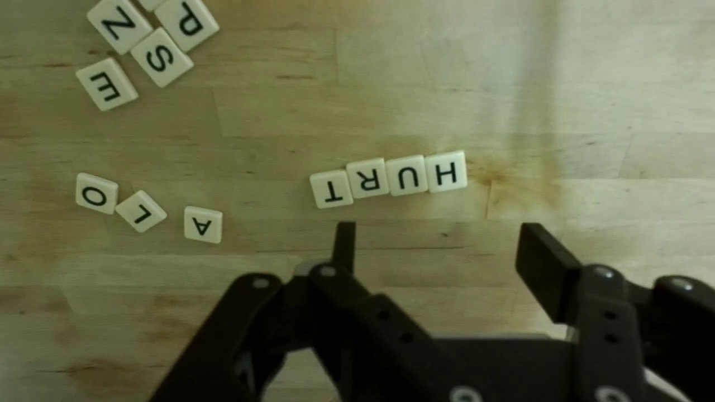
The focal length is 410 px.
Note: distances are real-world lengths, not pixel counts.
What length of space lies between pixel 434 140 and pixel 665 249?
5.65 inches

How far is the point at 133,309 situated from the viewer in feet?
0.827

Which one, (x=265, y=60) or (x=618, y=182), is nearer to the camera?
(x=265, y=60)

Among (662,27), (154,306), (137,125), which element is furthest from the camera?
(154,306)

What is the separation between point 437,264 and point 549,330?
89 millimetres

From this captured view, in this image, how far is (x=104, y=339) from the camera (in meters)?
0.267

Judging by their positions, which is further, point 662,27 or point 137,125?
point 137,125

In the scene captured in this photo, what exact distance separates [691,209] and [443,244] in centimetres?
12.5

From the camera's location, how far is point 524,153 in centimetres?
19.4

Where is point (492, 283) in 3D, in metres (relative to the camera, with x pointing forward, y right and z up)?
(0.235, 0.075, -0.046)

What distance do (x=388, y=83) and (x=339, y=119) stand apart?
2.7 centimetres

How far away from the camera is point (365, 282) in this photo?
237 mm

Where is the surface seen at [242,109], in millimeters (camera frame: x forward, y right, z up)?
(186, -54, 42)

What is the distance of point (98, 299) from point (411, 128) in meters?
0.214

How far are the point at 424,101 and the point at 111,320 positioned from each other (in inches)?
9.14

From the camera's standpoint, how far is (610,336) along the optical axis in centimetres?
8.7

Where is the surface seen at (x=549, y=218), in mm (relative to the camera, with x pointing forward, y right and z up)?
(212, 98, -8)

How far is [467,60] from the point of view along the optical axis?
173mm

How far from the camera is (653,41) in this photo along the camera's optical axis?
0.168m

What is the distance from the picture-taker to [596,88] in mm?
178

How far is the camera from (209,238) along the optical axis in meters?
0.219

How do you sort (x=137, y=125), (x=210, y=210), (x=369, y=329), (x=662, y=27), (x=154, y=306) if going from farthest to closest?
1. (x=154, y=306)
2. (x=210, y=210)
3. (x=137, y=125)
4. (x=662, y=27)
5. (x=369, y=329)

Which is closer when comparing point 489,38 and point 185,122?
point 489,38
